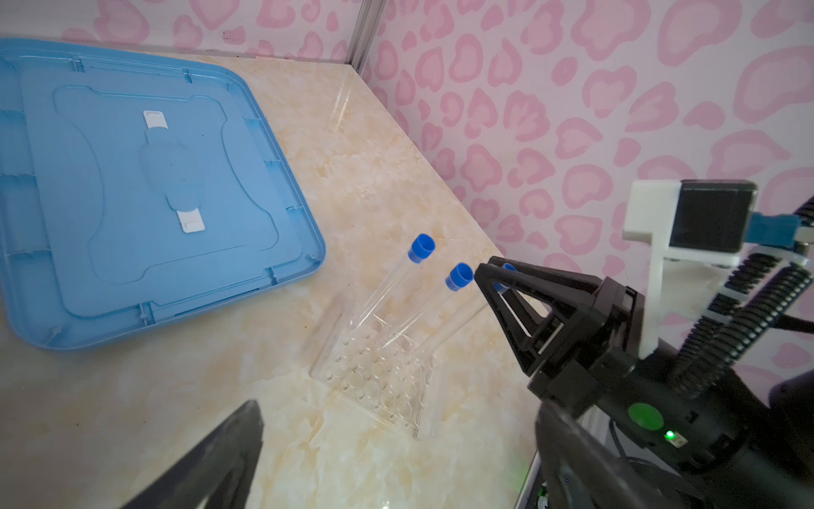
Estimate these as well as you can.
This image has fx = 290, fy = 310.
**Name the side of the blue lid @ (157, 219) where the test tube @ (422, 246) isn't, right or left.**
Left.

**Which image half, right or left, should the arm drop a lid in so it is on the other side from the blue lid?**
Right.

